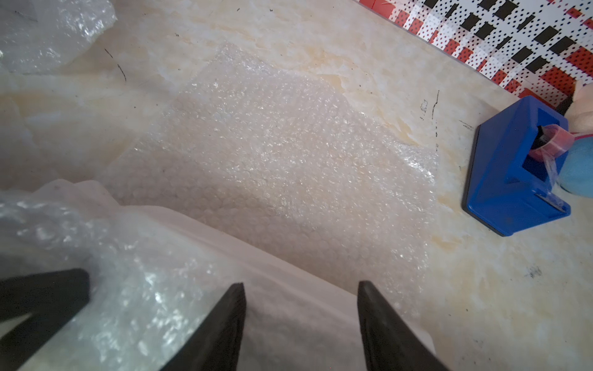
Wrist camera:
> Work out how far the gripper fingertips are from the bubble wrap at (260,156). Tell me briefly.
Right now, the bubble wrap at (260,156) is 6.1 inches from the gripper tips.
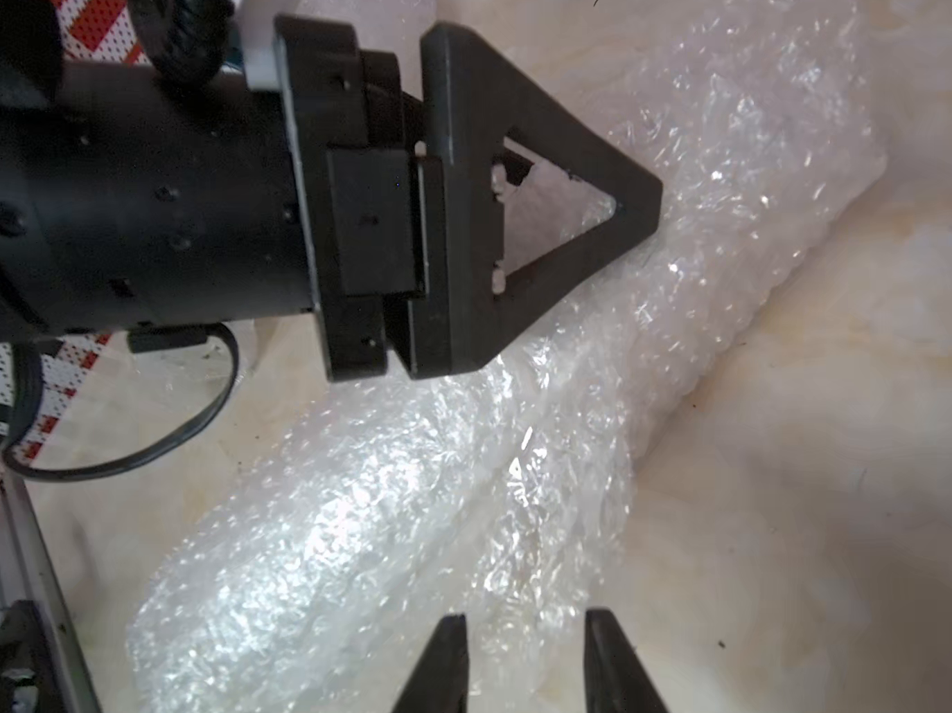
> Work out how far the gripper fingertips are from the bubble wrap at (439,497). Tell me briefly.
Right now, the bubble wrap at (439,497) is 2.4 inches from the gripper tips.
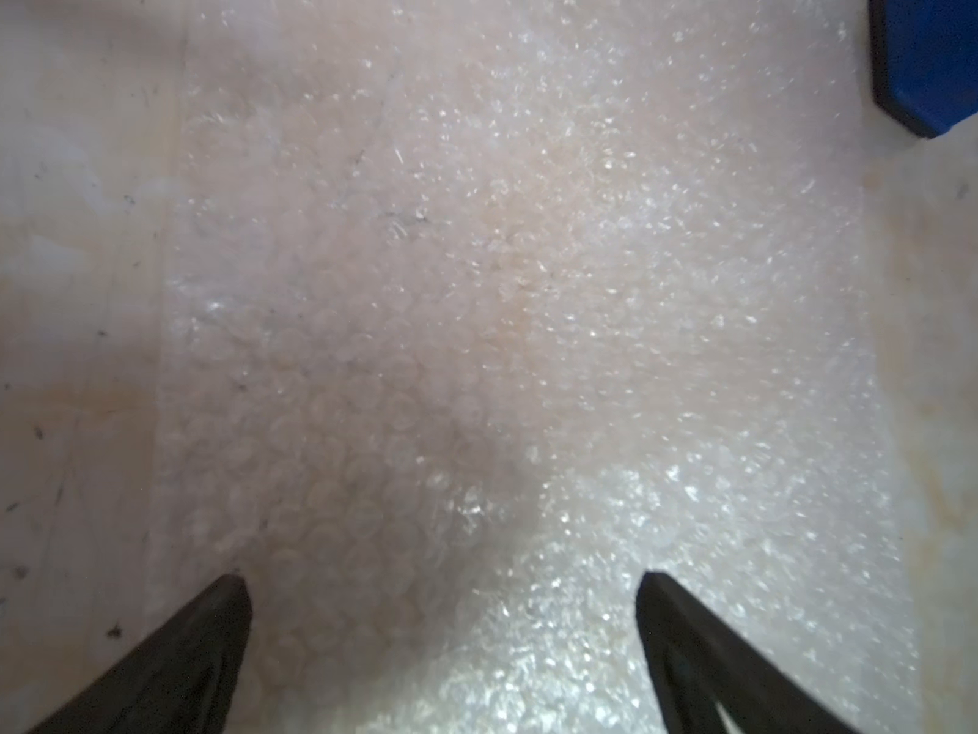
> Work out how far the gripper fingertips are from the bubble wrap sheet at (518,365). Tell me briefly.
Right now, the bubble wrap sheet at (518,365) is 2.7 inches from the gripper tips.
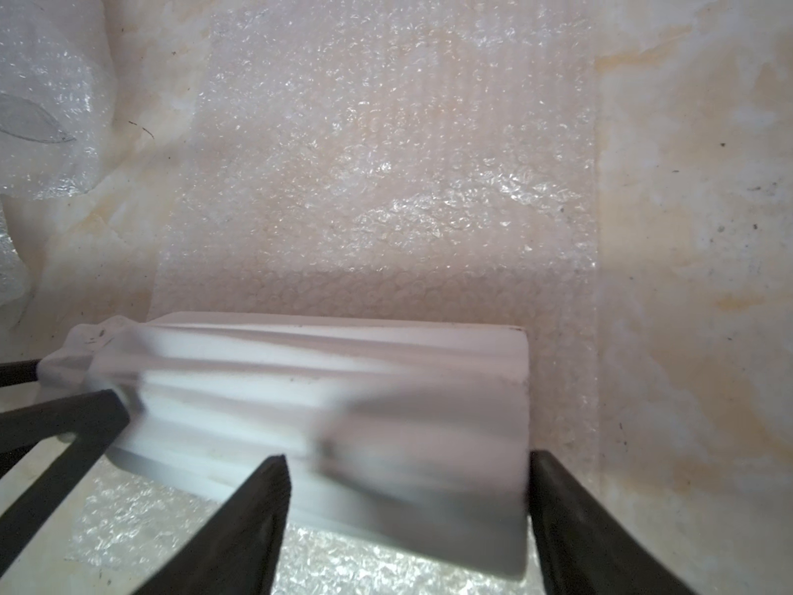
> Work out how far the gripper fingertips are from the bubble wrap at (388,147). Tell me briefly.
Right now, the bubble wrap at (388,147) is 7.5 inches from the gripper tips.
